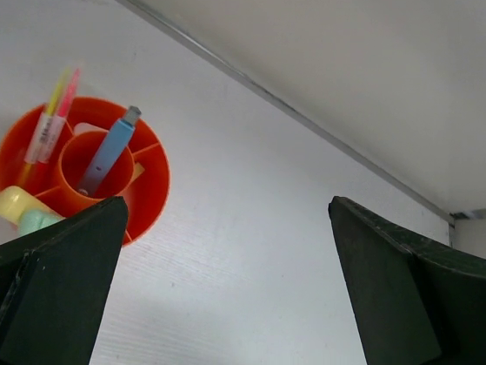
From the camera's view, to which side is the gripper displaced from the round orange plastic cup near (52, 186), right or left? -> right
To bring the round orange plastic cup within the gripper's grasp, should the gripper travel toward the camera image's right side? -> no
